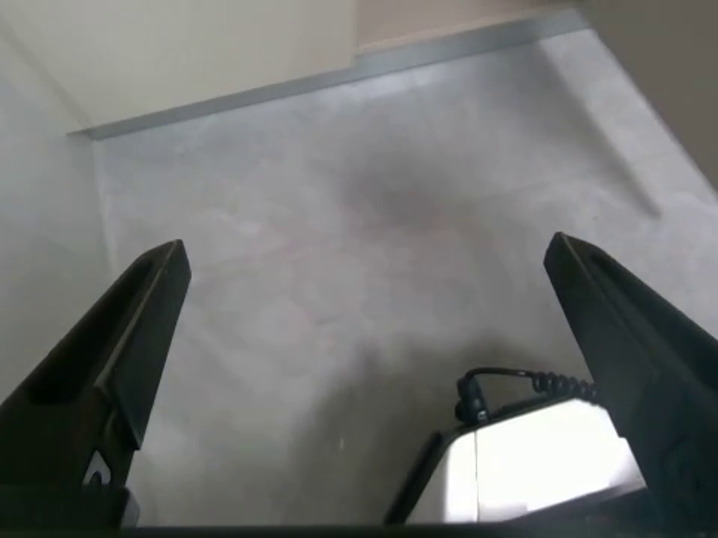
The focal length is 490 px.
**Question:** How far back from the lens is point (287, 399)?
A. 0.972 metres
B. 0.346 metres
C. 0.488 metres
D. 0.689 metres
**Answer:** D

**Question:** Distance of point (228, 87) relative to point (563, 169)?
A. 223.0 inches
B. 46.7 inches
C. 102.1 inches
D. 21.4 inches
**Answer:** D

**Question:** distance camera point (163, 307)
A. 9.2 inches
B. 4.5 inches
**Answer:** B

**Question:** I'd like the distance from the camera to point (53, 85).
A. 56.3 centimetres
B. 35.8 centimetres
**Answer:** A

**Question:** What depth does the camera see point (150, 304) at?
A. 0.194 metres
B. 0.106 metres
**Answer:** B

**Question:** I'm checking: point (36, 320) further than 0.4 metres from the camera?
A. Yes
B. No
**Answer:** A

